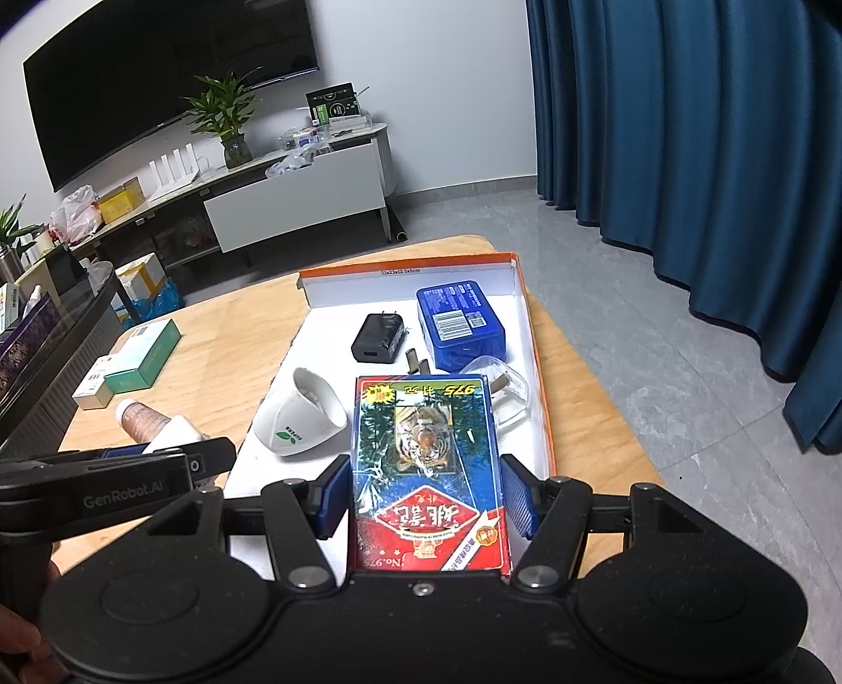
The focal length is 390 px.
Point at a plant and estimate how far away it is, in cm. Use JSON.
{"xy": [220, 110], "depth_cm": 104.8}
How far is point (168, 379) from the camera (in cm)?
37.8
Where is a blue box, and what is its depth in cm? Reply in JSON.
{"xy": [460, 324], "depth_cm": 31.1}
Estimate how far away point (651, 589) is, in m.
0.05
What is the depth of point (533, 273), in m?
1.17
